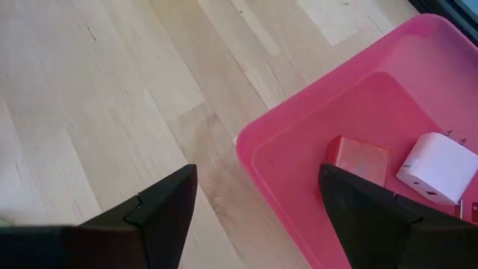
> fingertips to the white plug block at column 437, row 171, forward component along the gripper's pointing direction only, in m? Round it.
0.07 m
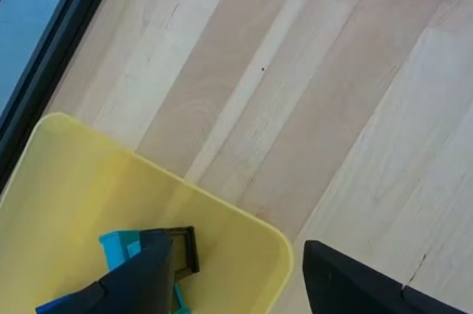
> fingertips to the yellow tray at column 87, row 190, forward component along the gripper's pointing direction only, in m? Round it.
0.18 m
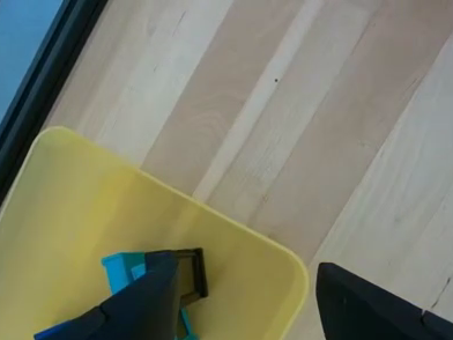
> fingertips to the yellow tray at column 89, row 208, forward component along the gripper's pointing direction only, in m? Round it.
0.18 m
